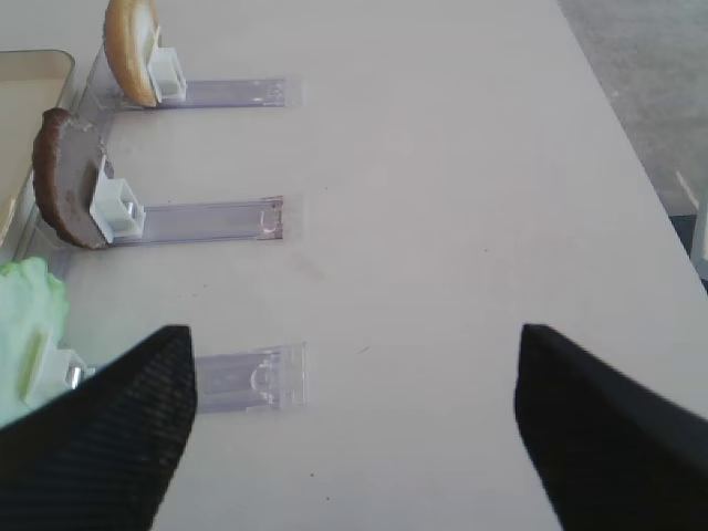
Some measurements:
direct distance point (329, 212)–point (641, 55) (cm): 193.4
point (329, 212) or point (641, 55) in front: point (329, 212)
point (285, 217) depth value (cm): 40.3
